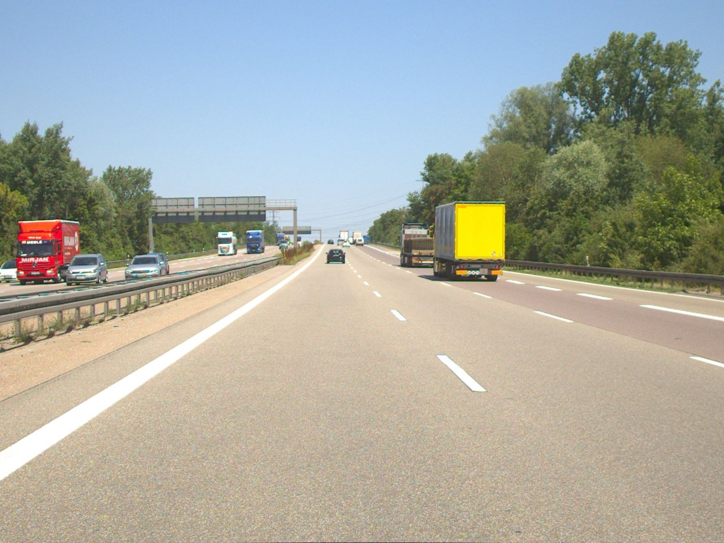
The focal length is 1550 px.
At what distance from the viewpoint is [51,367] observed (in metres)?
19.9

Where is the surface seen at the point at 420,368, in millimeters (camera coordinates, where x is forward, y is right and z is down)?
(20364, 769, 1266)

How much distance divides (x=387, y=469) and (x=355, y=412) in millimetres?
3909

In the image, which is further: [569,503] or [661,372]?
[661,372]

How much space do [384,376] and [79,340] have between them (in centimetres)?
870

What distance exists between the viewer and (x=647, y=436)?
1310 centimetres

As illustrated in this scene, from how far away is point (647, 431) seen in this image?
44.4 feet

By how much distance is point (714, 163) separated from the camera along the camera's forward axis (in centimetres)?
7643

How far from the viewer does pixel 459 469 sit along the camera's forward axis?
11.0m

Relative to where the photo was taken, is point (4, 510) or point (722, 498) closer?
point (4, 510)

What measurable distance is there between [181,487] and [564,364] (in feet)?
38.9

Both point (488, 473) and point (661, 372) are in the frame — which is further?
point (661, 372)

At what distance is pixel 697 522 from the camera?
351 inches

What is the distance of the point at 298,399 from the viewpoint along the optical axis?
52.2 feet

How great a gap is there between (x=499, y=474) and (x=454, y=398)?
552 centimetres

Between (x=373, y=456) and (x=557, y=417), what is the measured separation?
3373 millimetres

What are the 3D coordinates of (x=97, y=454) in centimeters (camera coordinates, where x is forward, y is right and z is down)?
(1157, -197, 136)

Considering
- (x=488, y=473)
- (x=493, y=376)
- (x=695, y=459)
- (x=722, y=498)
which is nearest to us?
(x=722, y=498)

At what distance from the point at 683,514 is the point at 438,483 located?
1.80 m

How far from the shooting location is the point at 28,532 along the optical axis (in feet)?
27.4

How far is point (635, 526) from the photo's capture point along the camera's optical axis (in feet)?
28.7

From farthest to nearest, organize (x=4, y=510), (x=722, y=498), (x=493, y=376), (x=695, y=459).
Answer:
(x=493, y=376), (x=695, y=459), (x=722, y=498), (x=4, y=510)

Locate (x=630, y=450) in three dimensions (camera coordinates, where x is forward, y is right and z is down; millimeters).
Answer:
(12215, 2114, 1399)
